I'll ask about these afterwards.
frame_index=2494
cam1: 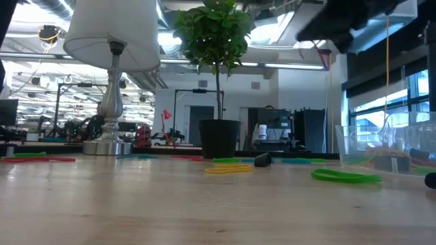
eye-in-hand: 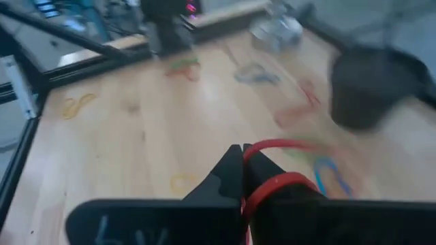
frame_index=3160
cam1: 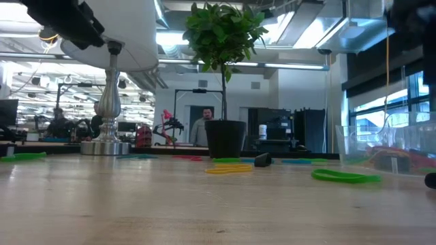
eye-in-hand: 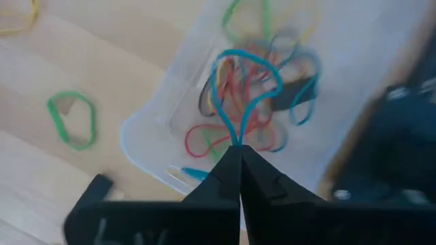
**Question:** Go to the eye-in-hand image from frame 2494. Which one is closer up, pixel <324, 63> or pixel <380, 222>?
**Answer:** Pixel <380, 222>.

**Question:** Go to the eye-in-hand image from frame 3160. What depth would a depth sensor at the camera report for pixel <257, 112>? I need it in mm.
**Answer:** Around 229 millimetres.

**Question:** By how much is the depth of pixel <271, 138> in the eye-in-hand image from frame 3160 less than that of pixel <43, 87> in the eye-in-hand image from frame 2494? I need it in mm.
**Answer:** 342 millimetres.

